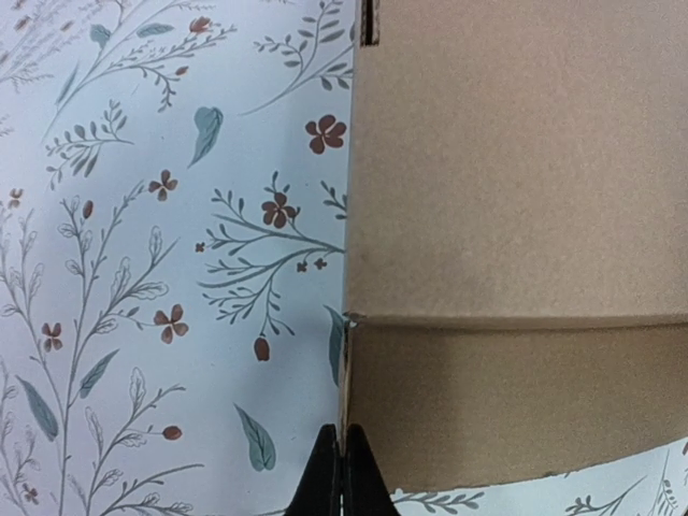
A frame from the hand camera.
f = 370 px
As for the spot at pixel [433, 447] and the spot at pixel [287, 127], the farther away is the spot at pixel [287, 127].
Between the spot at pixel [439, 115] and the spot at pixel [406, 361], the one lying at greater depth is the spot at pixel [406, 361].
The z-distance from the camera to the spot at pixel [109, 404] is 12 cm.
The range from the camera to the spot at pixel [567, 138] is 9 cm.
The camera is separated from the spot at pixel [355, 367] by 12 cm.
The straight-line distance between the spot at pixel [355, 367] and the spot at pixel [439, 115] is 8 cm.
